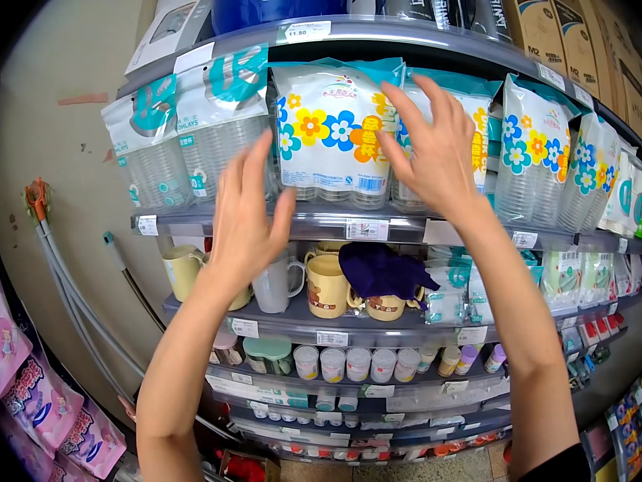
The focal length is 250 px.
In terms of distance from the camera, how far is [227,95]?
0.271 m

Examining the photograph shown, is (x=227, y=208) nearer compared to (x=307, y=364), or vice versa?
(x=227, y=208)

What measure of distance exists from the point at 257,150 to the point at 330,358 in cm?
46.7

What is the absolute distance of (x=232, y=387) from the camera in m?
0.625

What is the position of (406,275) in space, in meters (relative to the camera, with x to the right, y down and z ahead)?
(0.144, 0.057, 0.398)

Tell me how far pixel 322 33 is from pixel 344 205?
0.253m

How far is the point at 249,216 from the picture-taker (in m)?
0.213

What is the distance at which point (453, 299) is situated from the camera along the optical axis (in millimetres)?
421

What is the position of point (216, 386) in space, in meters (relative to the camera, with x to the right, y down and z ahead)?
(-0.339, 0.456, 0.632)

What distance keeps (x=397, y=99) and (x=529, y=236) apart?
316 millimetres

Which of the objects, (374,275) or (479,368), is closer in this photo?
(374,275)

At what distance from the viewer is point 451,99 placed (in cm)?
19.4

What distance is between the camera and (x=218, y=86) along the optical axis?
0.881 feet

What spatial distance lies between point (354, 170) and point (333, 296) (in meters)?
0.235

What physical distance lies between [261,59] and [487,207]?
318 mm

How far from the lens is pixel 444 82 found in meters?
0.251

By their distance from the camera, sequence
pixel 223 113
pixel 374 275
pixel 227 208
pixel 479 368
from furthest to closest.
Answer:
pixel 479 368 → pixel 374 275 → pixel 223 113 → pixel 227 208

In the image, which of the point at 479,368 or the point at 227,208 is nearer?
the point at 227,208

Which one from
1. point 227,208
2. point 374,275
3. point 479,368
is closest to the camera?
point 227,208

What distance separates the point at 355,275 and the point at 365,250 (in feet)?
0.153

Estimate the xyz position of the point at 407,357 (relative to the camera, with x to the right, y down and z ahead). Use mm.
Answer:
(198, 269, 498)

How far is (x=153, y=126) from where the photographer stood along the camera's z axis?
285mm

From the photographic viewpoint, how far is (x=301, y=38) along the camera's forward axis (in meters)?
0.235
